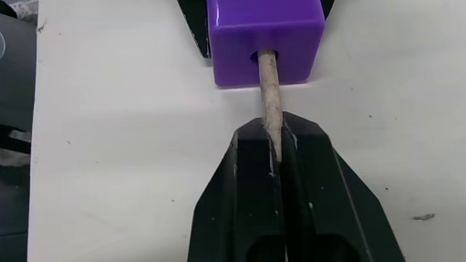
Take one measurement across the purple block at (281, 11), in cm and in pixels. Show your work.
True size ≈ 3.0 cm
Edge pixels: (208, 17), (321, 9)
Apparent size = √((321 − 208)² + (17 − 9)²) = 113 px
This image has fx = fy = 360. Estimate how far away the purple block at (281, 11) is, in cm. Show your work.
Distance = focal length × true size ÷ apparent size = 360 × 3.0 ÷ 113 = 9.6 cm
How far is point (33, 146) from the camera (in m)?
0.102
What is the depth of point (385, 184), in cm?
9.5
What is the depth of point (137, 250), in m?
0.090
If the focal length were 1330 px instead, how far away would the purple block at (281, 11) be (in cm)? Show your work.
Distance = focal length × true size ÷ apparent size = 1330 × 3.0 ÷ 113 = 35.3 cm
